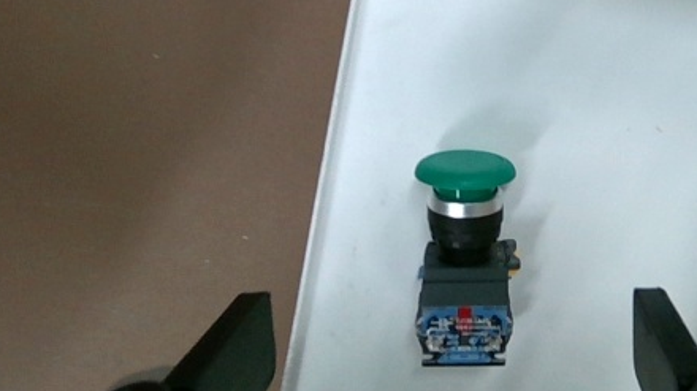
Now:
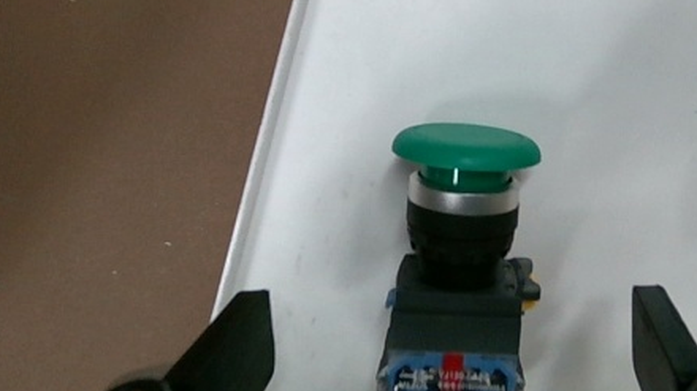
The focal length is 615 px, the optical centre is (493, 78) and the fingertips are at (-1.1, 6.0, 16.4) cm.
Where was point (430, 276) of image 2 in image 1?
[446, 257]
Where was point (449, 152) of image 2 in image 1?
[452, 178]
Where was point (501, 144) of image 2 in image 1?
[488, 168]
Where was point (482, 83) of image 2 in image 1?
[474, 119]
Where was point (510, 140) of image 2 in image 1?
[495, 163]
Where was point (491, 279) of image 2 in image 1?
[487, 256]
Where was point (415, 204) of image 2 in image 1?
[432, 211]
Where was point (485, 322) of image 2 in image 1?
[485, 285]
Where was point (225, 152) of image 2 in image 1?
[283, 166]
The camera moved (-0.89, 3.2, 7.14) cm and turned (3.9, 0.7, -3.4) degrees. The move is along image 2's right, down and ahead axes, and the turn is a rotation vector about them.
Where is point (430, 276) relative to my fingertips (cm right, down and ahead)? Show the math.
In image 1: (446, 257)
Lens distortion: small
Without the rotation = (446, 257) rotated by (-3.9, -0.7, 3.4) degrees = (425, 300)
Disparity in y = 300 - 276 = 24 px
Pixels from centre = 300 - 78 = 222 px
Depth = (focal length * move down - pixels from centre * move ahead) / disparity = (615 * 3.2 - 222 * 7.14) / 24 = (1968 - 1585.08) / 24 = 382.92 / 24 = 16.0 cm
Right of the camera = (x - centre x) * depth / focal length = (430 - 493) * 16.0 / 615 = -1.6 cm
Down from the camera = (y - centre y) * depth / focal length = (276 - 78) * 16.0 / 615 = 5.2 cm
Offset = (right, down, depth) - fingertips = (-1.6, 5.2, 16.0) - (-1.1, 6.0, 16.4) = (-0.5, -0.8, -0.4) cm
Between the fingers? yes
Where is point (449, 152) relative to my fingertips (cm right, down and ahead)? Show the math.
In image 1: (452, 178)
Lens distortion: small
Without the rotation = (452, 178) rotated by (-3.9, -0.7, 3.4) degrees = (437, 219)
Disparity in y = 219 - 152 = 67 px
Pixels from centre = 219 - 78 = 141 px
Depth = (focal length * move down - pixels from centre * move ahead) / disparity = (615 * 3.2 - 141 * 7.14) / 67 = (1968 - 1006.74) / 67 = 961.26 / 67 = 14.3 cm
Right of the camera = (x - centre x) * depth / focal length = (449 - 493) * 14.3 / 615 = -1.0 cm
Down from the camera = (y - centre y) * depth / focal length = (152 - 78) * 14.3 / 615 = 1.7 cm
Offset = (right, down, depth) - fingertips = (-1.0, 1.7, 14.3) - (-1.1, 6.0, 16.4) = (0.1, -4.3, -2.1) cm
Between the fingers? no
